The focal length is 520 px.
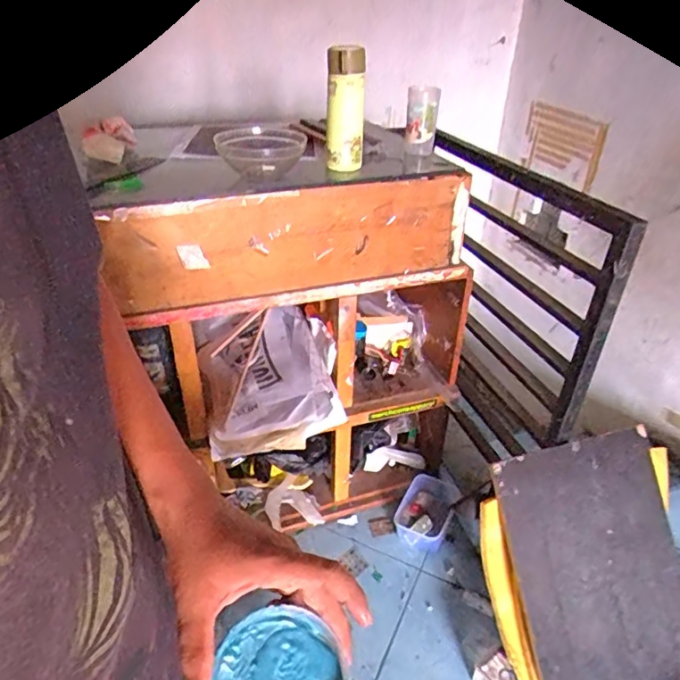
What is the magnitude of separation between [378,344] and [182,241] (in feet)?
2.435

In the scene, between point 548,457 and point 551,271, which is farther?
point 551,271

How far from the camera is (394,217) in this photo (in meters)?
1.047

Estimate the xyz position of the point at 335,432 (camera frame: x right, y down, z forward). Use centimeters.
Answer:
(-1.0, 23.4, 132.7)

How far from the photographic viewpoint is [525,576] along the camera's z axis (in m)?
1.126

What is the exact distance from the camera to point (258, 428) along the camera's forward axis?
3.893 feet

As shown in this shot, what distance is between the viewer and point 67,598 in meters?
0.251

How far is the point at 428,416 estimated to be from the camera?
1.582 m

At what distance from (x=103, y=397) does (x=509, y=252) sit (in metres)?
2.590

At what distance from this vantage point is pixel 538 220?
2285mm

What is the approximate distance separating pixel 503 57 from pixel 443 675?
2.447 metres

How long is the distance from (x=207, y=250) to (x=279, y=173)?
198 millimetres

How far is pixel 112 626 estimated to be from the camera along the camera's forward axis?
0.272 m

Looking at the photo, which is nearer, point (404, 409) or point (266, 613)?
point (266, 613)

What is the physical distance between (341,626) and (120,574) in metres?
0.157

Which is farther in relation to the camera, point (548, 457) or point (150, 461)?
point (548, 457)

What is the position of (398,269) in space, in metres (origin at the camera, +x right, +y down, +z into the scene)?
(0.123, -0.149, 1.100)

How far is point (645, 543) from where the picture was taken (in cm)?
114.1

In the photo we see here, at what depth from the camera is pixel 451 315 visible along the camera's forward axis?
4.389 ft

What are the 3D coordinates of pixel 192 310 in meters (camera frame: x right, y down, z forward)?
(-0.277, -0.056, 0.983)

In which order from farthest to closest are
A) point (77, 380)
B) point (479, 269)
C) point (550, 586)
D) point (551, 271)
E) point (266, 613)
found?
point (551, 271)
point (479, 269)
point (550, 586)
point (266, 613)
point (77, 380)

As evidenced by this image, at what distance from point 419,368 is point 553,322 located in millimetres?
422

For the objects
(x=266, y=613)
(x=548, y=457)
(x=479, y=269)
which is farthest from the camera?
(x=479, y=269)
